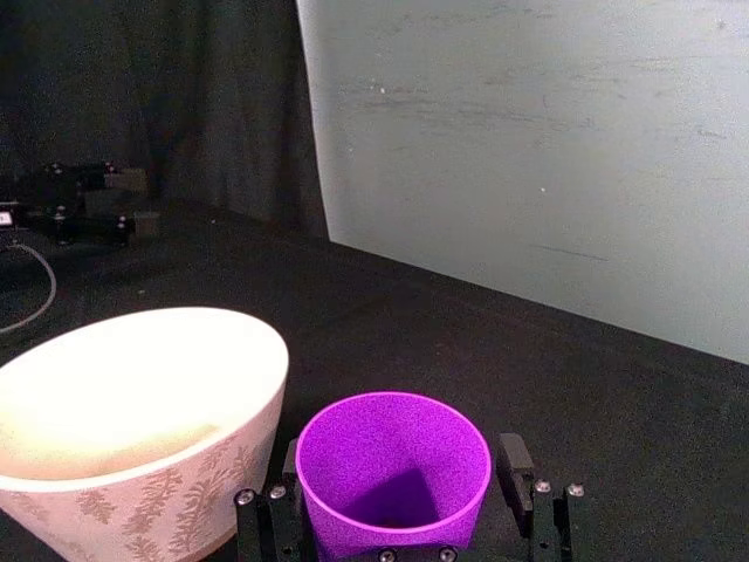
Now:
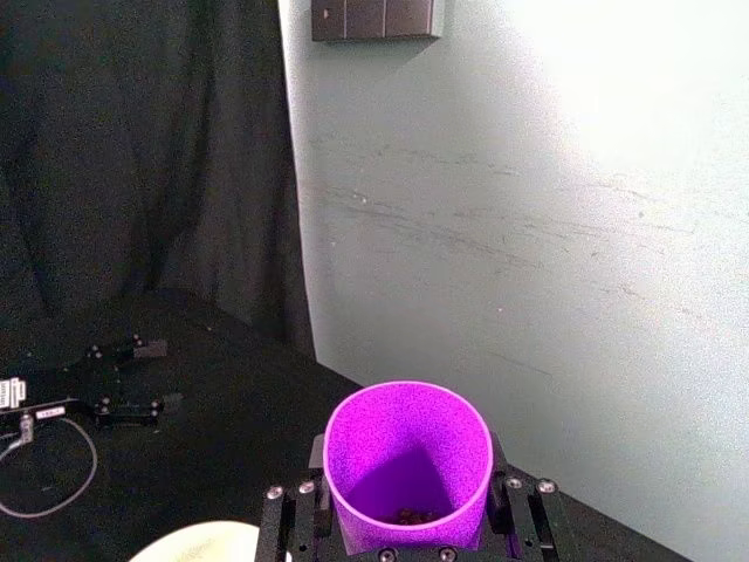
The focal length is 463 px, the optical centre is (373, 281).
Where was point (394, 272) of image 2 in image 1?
[419, 168]
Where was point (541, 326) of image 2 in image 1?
[592, 200]
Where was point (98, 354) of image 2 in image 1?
[58, 170]
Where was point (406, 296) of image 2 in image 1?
[433, 195]
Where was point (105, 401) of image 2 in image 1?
[60, 207]
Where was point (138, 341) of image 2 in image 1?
[110, 167]
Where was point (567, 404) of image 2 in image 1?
[626, 292]
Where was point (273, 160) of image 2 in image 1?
[281, 52]
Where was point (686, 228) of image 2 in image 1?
out of view
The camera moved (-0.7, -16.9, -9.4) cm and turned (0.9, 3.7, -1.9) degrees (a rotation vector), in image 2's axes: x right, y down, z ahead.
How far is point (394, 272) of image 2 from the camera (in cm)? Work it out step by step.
In image 1: (419, 168)
Lens distortion: small
Without the rotation = (419, 168) rotated by (-0.9, -3.7, 1.9) degrees = (392, 177)
Disparity in y = 177 - 272 = -95 px
Pixels from centre = 177 - 281 = -104 px
Depth = (focal length * move down - pixels from centre * move ahead) / disparity = (463 * (-16.9) - (-104) * (-9.4)) / (-95) = (-7824.7 - 977.6) / (-95) = -8802.3 / (-95) = 92.7 cm
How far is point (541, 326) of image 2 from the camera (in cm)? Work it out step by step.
In image 1: (592, 200)
Lens distortion: small
Without the rotation = (592, 200) rotated by (-0.9, -3.7, 1.9) degrees = (558, 216)
Disparity in y = 216 - 326 = -110 px
Pixels from centre = 216 - 281 = -65 px
Depth = (focal length * move down - pixels from centre * move ahead) / disparity = (463 * (-16.9) - (-65) * (-9.4)) / (-110) = (-7824.7 - 611) / (-110) = -8435.7 / (-110) = 76.7 cm
